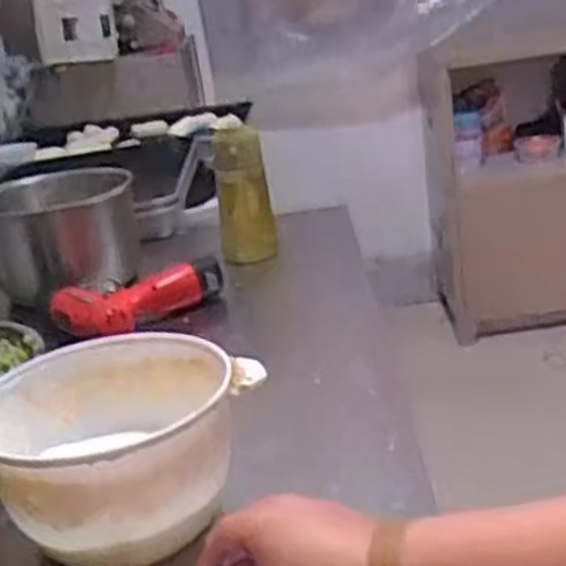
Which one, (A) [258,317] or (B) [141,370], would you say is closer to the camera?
(B) [141,370]

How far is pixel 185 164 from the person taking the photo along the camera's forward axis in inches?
82.28

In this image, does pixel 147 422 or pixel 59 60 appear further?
pixel 59 60

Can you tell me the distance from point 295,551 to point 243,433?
1.103 feet

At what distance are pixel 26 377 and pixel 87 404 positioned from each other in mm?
52

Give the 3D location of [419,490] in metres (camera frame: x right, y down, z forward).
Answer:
(0.118, 0.179, 0.786)

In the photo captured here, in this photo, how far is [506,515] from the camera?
427mm

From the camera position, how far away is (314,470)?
796 millimetres

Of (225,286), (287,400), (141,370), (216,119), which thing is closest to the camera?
(141,370)

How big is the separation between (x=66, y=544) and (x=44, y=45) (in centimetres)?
214.4

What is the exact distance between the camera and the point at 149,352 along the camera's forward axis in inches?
28.61

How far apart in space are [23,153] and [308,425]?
1.81 m

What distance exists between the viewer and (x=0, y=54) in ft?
8.62

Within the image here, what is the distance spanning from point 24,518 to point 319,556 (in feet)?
0.82

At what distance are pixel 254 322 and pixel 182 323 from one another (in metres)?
0.10

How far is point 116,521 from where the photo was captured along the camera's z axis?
1.928 feet

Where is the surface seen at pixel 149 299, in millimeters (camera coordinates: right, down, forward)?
(-160, 20, 1097)

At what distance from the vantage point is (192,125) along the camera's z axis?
2.37 metres

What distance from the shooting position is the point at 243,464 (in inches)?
30.38

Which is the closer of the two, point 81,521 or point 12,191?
point 81,521

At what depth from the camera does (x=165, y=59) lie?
2.58m

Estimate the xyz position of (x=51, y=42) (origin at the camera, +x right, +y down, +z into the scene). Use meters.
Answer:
(-0.624, -0.647, 2.494)

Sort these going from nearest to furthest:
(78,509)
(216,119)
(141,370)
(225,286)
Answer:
1. (78,509)
2. (141,370)
3. (225,286)
4. (216,119)
